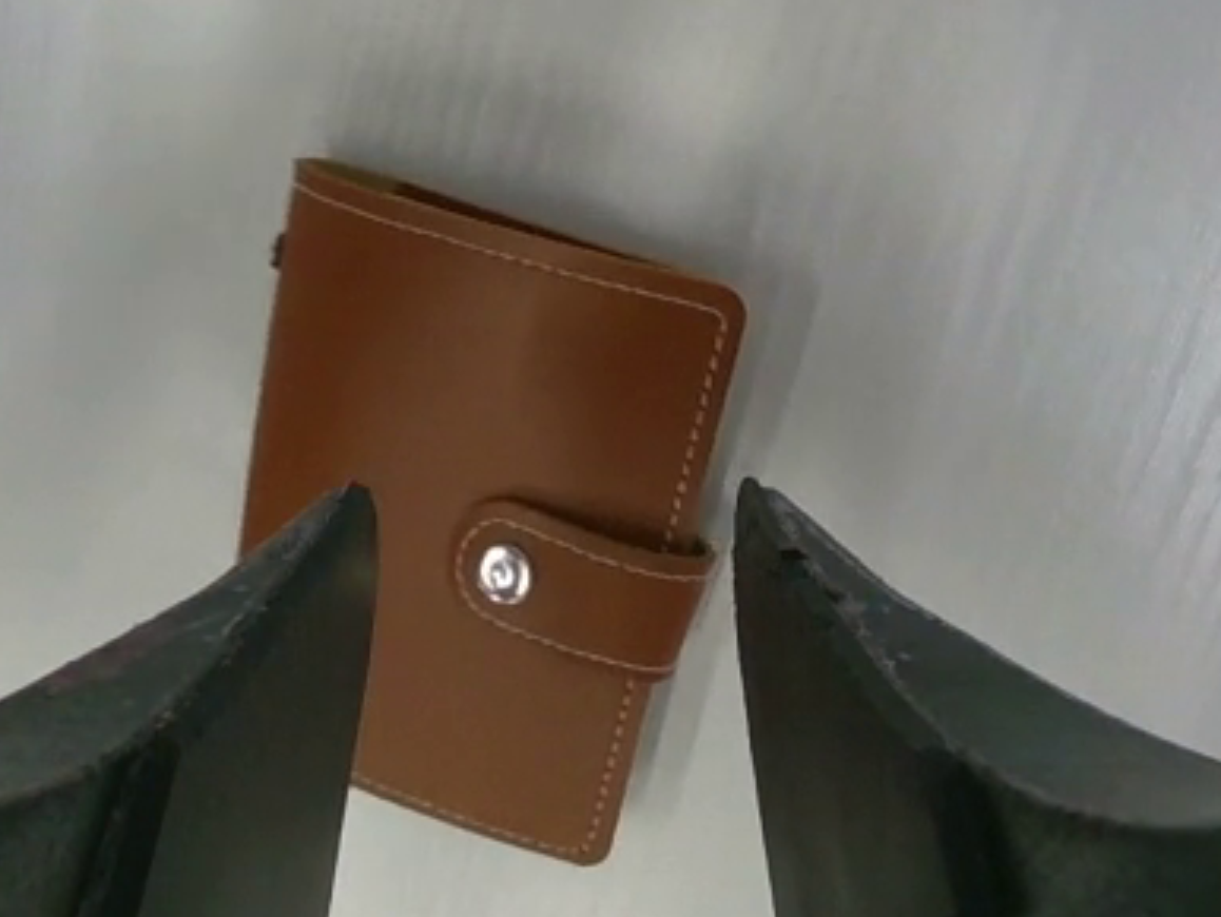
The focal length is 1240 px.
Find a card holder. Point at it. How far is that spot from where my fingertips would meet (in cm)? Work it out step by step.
Where the fingertips would meet: at (553, 514), depth ≈ 14.9 cm
Card holder: at (517, 381), depth ≈ 19.1 cm
Ahead = object depth - fingertip depth = 19.1 - 14.9 = 4.2 cm
Right of the fingertips ≈ -0.7 cm
Down from the fingertips ≈ -1.5 cm
Total distance = √(ahead² + right² + down²) = √(4.2² + (-0.7)² + (-1.5)²) = 4.5 cm
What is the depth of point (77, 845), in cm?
5.8
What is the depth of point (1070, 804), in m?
0.060
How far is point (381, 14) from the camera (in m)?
0.203
